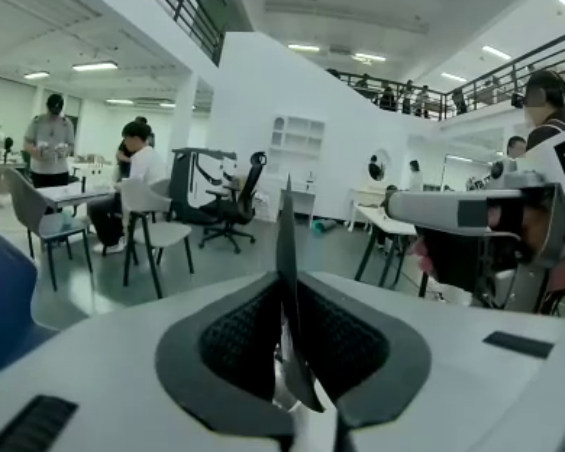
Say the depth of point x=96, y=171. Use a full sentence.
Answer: Seen from the camera, point x=96, y=171 lies at a depth of 482.6 cm.
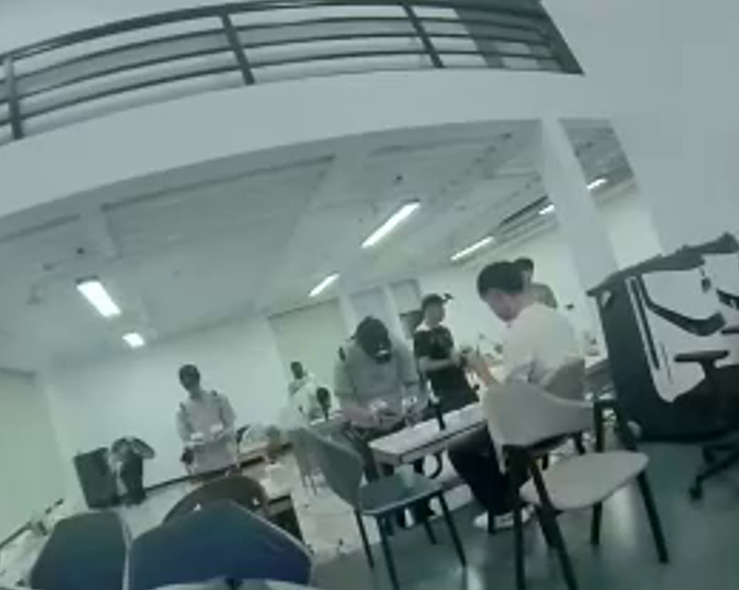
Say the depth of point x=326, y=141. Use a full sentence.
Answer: Seen from the camera, point x=326, y=141 lies at a depth of 280.2 cm.
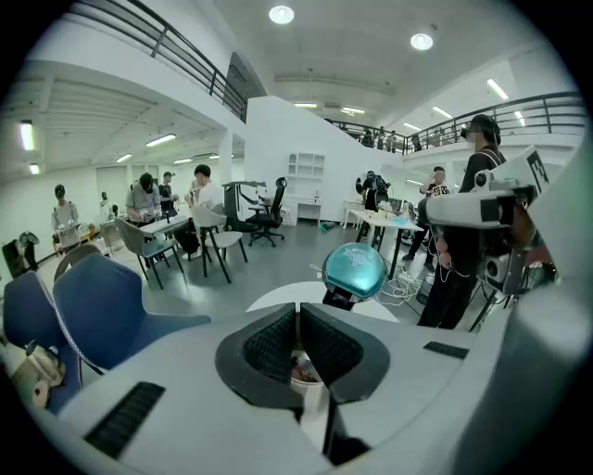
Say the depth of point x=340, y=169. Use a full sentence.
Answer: Seen from the camera, point x=340, y=169 lies at a depth of 377.7 cm.
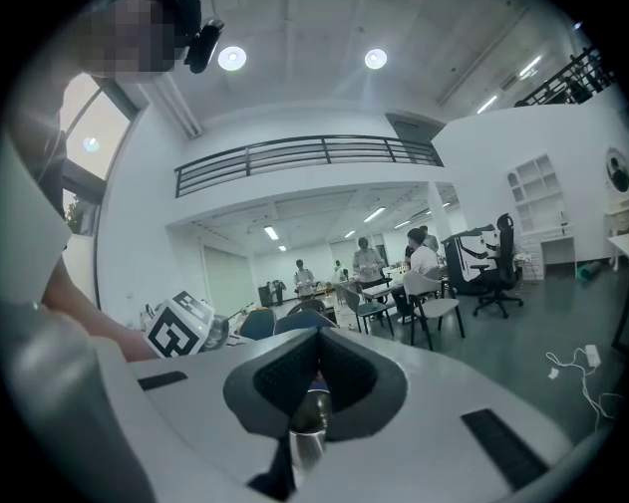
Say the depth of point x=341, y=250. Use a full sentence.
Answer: Seen from the camera, point x=341, y=250 lies at a depth of 744.6 cm.
